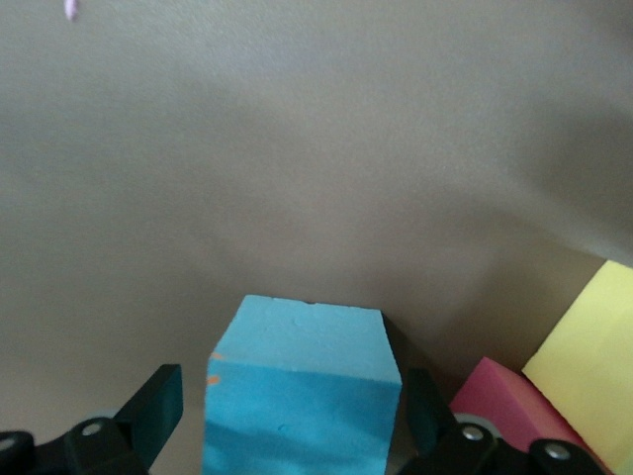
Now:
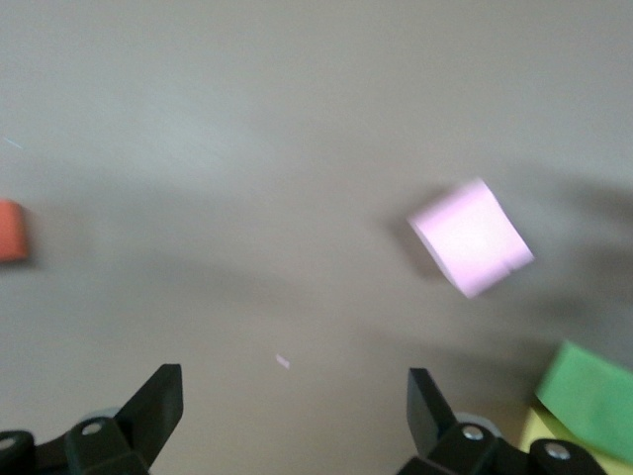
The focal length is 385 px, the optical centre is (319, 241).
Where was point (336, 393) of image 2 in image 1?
[194, 141]
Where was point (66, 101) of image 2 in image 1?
out of view
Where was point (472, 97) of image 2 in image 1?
out of view
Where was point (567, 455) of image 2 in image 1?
on the gripper
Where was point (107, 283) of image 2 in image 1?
out of view
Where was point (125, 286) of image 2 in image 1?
out of view
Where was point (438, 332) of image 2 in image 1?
[465, 57]
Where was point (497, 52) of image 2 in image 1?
out of view
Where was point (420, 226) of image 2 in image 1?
out of view
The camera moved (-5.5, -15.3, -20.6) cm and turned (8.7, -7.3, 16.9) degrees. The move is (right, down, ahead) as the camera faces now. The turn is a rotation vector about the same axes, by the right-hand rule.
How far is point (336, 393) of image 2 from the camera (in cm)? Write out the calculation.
Same point in image 1: (194, 141)
Lens distortion: small
Without the rotation = (194, 141) rotated by (-8.7, 7.3, -16.9) degrees = (234, 234)
Shift in y = 234 − 393 = -159 px
Pixels from centre = 234 − 241 = -7 px
Depth = (focal length × move down − pixels from centre × move ahead) ÷ shift = (385 × (-15.3) − (-7) × (-20.6)) ÷ (-159) = (-5890.5 − 144.2) ÷ (-159) = -6034.7 ÷ (-159) = 38.0 cm
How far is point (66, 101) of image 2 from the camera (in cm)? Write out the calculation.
Same point in image 1: out of view, so can't triangulate
Estimated depth ≈ 38.5 cm
